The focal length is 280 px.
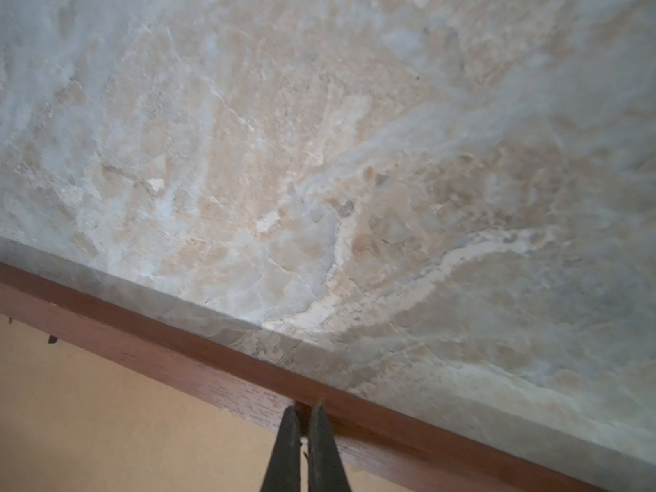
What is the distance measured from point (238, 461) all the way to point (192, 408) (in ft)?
0.10

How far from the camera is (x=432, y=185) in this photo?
0.320ft

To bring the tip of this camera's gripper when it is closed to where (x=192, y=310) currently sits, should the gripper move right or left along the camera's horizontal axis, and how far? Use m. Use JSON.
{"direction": "left", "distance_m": 0.053}

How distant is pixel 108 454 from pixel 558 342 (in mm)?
205

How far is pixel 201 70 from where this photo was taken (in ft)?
0.36

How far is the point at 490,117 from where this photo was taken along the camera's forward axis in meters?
0.09

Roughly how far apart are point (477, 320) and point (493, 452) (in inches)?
1.72

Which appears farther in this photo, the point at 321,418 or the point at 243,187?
the point at 243,187

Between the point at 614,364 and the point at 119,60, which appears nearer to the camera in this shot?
the point at 614,364

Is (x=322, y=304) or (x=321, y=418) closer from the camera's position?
(x=321, y=418)

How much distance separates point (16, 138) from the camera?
13.0 centimetres

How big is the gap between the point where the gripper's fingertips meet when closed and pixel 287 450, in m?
0.02

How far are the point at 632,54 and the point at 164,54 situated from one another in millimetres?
156

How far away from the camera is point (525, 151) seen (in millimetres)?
93

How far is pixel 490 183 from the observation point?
0.311 feet

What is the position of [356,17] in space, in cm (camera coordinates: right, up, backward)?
(0.9, 7.3, -10.0)

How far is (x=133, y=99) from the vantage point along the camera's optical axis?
11.7 centimetres

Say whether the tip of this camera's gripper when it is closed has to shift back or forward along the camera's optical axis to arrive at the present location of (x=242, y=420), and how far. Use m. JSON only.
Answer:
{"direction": "forward", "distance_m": 0.024}

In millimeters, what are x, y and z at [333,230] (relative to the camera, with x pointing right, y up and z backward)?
(2, 5, -104)

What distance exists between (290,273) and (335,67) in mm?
72

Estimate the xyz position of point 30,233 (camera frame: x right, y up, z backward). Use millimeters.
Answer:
(-153, 7, -132)

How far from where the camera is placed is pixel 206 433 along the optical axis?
0.387 ft

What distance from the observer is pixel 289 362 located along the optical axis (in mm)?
109

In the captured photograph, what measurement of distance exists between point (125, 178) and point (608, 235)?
18.0 cm

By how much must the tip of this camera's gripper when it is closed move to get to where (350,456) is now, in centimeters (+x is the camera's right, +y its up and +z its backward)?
(1.6, -1.4, -0.4)
